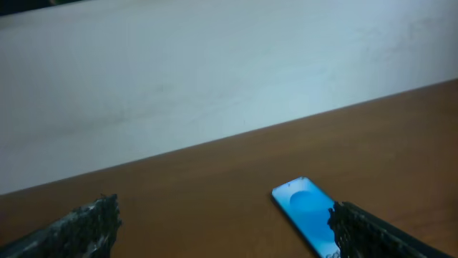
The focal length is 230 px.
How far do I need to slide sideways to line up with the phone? Should be 12.0 centimeters to the right.
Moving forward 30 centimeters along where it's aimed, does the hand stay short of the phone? No
